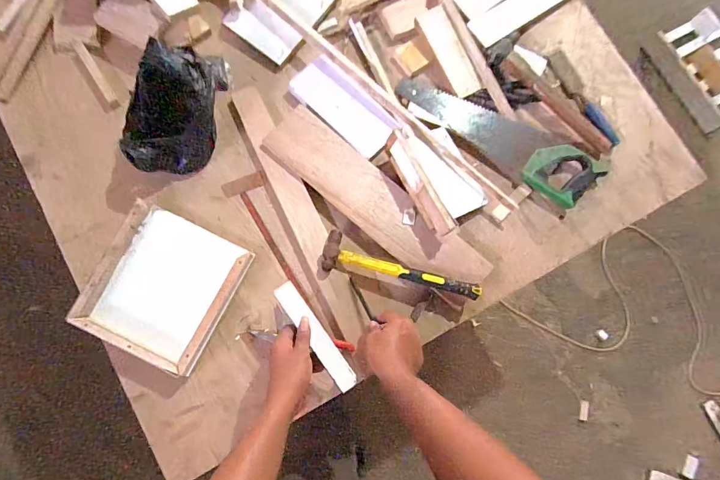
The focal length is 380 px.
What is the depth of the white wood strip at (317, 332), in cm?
58.5
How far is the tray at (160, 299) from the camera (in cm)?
65.1
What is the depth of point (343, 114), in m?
0.73
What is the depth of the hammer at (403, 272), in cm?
68.8
